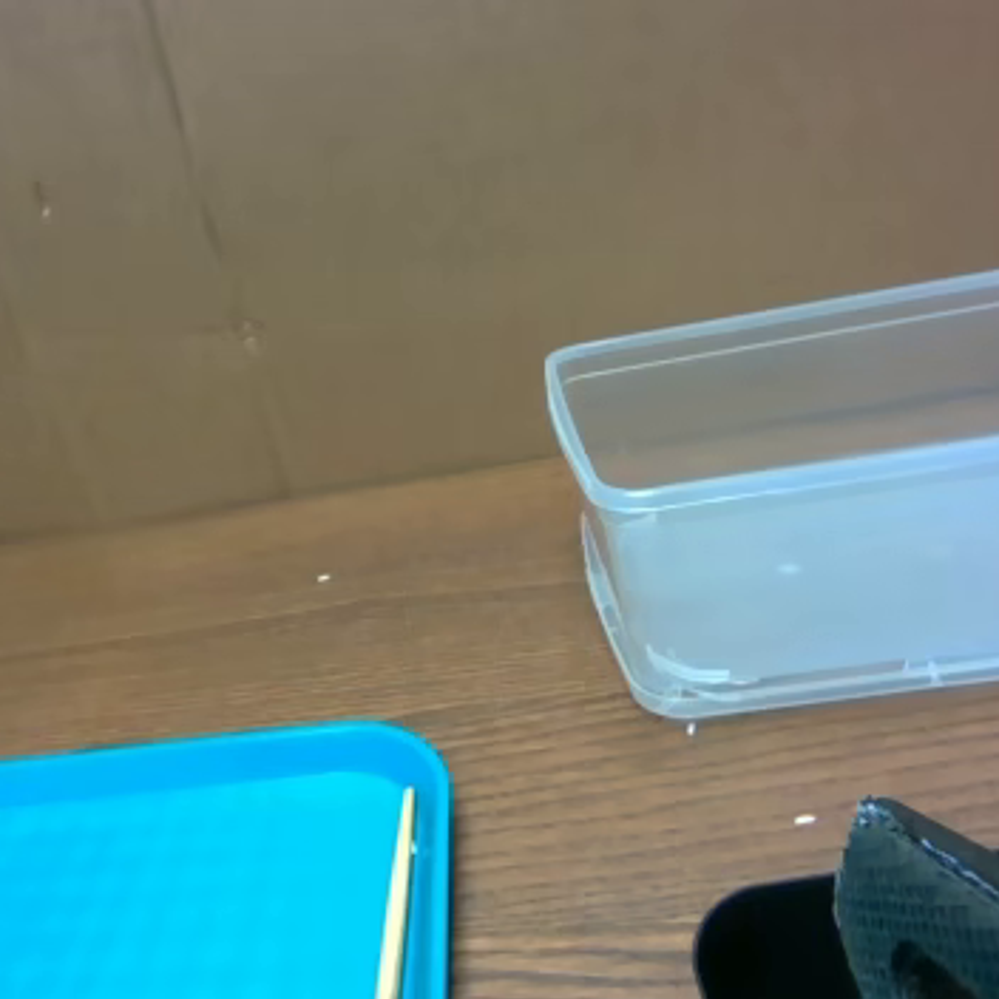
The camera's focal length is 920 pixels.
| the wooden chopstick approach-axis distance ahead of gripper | 19 centimeters |
